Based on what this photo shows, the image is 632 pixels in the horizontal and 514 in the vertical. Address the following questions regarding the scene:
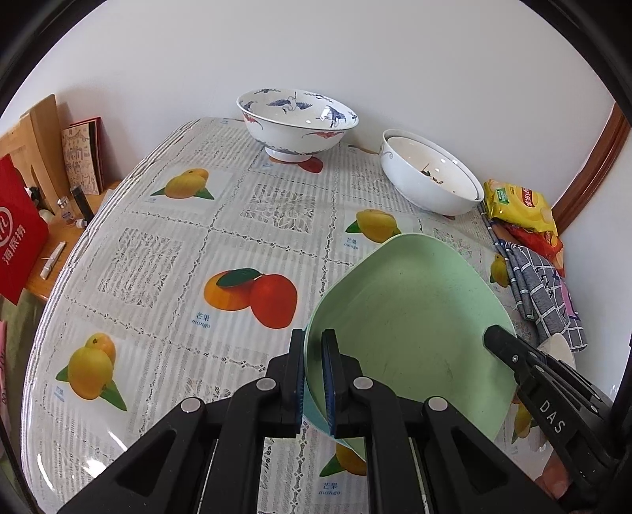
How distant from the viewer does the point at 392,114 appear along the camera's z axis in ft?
1.208

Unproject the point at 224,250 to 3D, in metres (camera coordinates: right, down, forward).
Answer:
(-0.085, -0.024, 0.226)

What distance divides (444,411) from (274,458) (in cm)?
14.0

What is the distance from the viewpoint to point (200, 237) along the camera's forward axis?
22.8cm

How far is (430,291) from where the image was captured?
163mm

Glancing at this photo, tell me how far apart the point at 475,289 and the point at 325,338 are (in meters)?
0.126

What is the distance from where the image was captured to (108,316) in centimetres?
16.1

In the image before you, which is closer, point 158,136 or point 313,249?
point 313,249

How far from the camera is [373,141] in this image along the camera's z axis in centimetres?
41.6

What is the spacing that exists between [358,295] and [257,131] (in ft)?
0.834

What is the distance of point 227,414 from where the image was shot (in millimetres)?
60

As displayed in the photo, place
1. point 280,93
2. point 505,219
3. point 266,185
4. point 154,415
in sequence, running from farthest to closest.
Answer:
1. point 505,219
2. point 280,93
3. point 266,185
4. point 154,415

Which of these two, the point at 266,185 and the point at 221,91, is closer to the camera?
the point at 266,185

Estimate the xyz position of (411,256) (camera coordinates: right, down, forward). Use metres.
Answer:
(0.069, -0.013, 0.159)

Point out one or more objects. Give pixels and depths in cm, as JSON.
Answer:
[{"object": "table", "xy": [166, 245], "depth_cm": 21.4}]

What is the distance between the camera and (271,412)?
0.068 meters

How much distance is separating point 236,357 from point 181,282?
8.5 centimetres

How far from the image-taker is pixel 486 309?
148 millimetres
